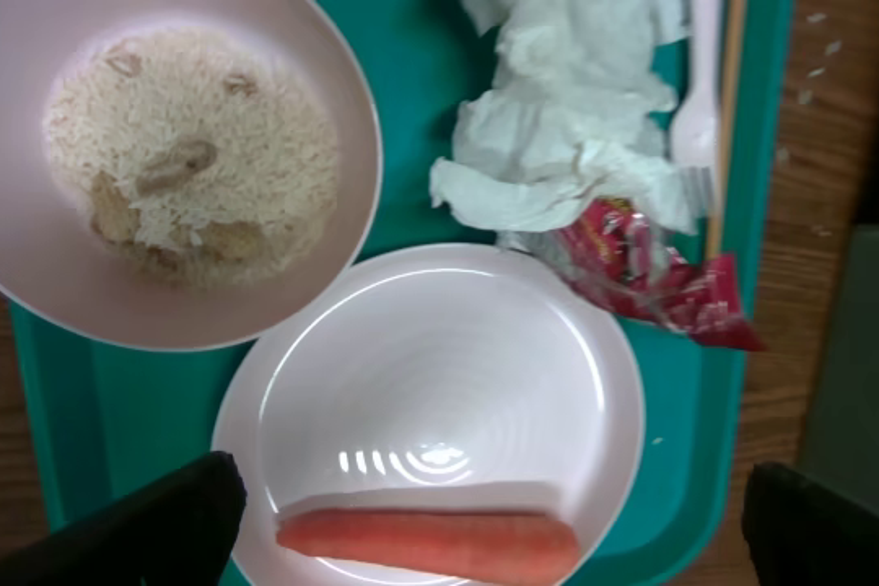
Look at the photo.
For someone standing behind the camera and looking the same way, is the red snack wrapper to their left or right?
right
Annotating this image, I draw a line starting at the red snack wrapper and ending at the gripper. Does it head left or right?
left
Is the teal tray @ (122,404) more or less of a hazard to an arm working on the right side of the view than to one on the left?
less
